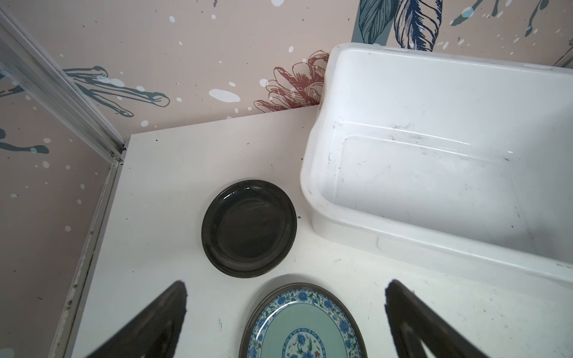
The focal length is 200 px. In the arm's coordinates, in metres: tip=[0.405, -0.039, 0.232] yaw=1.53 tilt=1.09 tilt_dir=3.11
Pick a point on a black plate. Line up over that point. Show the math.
Black plate: pixel (249, 220)
Going straight down, the gripper lands at: (286, 316)
Offset right in the picture ≈ -0.059 m
Offset up in the picture ≈ 0.126 m
Picture right, in the arm's axes = (cos(yaw), sin(yaw)) = (cos(1.53), sin(1.53)) = (0.041, 0.999)
Picture up, in the arm's axes = (-sin(yaw), cos(yaw)) = (-0.999, 0.041)
Move = offset right · picture right + offset up · picture up = -0.059 · (0.041, 0.999) + 0.126 · (-0.999, 0.041) = (-0.128, -0.054) m
Goal = tip + move = (0.405, -0.039) + (-0.128, -0.054) = (0.277, -0.093) m
Distance to move = √((-0.128)² + (-0.054)²) = 0.139 m
Lined up already (within 0.02 m)? 0.139 ≥ 0.02, so no
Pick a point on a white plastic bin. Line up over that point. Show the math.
White plastic bin: pixel (438, 163)
Going straight down, the gripper lands at: (286, 316)
Offset right in the picture ≈ 0.301 m
Offset up in the picture ≈ 0.230 m
Picture right, in the arm's axes = (cos(yaw), sin(yaw)) = (cos(1.53), sin(1.53)) = (0.041, 0.999)
Picture up, in the arm's axes = (-sin(yaw), cos(yaw)) = (-0.999, 0.041)
Move = offset right · picture right + offset up · picture up = 0.301 · (0.041, 0.999) + 0.230 · (-0.999, 0.041) = (-0.217, 0.310) m
Goal = tip + move = (0.405, -0.039) + (-0.217, 0.310) = (0.188, 0.271) m
Distance to move = √((-0.217)² + 0.310²) = 0.378 m
Lined up already (within 0.02 m)? 0.378 ≥ 0.02, so no
